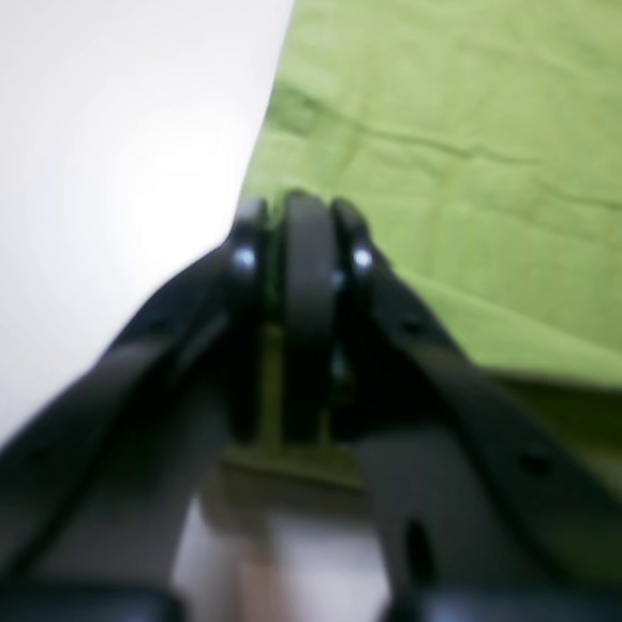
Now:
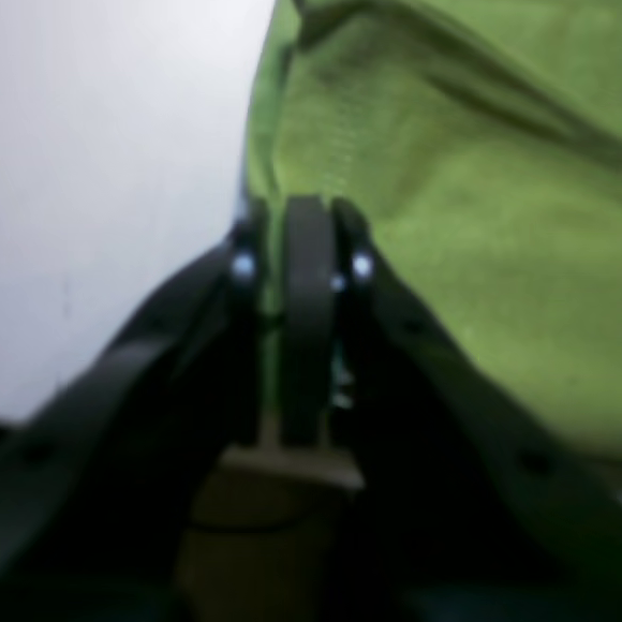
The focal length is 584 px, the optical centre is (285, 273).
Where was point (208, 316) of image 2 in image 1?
on the gripper
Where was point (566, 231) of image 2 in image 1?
out of view
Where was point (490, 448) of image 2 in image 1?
on the gripper
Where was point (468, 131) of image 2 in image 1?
out of view
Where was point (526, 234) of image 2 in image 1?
out of view
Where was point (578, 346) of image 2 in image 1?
out of view
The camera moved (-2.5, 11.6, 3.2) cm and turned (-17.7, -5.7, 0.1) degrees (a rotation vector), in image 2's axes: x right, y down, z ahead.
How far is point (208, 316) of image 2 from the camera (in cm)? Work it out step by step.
In image 1: it moves with the camera, so can't triangulate
Estimated depth ≈ 8.9 cm
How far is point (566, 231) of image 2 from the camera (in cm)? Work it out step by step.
In image 1: out of view, so can't triangulate
Estimated depth ≈ 14.8 cm
